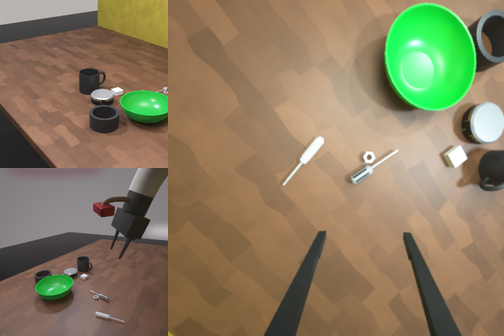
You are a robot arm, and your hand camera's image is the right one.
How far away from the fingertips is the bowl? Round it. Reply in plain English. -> I'd put it at 39 cm.
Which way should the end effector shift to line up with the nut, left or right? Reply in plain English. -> Right, as far as I can tell.
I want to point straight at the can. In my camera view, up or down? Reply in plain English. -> Up.
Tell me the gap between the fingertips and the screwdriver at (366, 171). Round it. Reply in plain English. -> 22 cm in a straight line.
